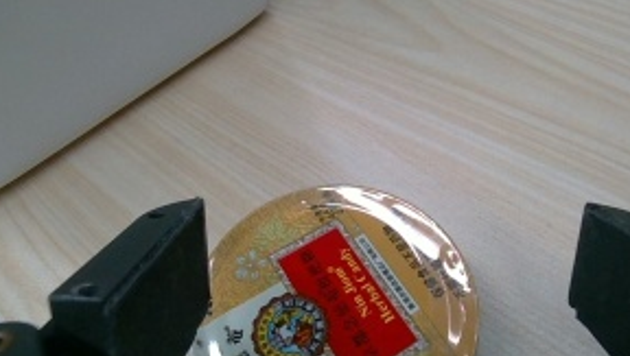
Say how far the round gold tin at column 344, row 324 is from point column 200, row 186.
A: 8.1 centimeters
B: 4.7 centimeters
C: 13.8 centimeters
A
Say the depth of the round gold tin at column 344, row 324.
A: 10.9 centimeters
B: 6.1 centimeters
A
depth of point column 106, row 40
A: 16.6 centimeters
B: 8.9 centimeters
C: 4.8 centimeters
A
